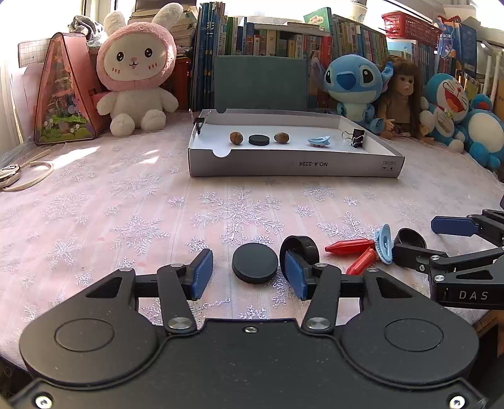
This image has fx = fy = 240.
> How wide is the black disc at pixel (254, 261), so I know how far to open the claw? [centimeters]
Around 3.2 cm, I'd say.
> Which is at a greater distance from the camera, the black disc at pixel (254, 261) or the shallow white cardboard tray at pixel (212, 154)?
The shallow white cardboard tray, it's more distant.
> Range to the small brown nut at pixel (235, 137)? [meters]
It's roughly 0.350 m from the lens.
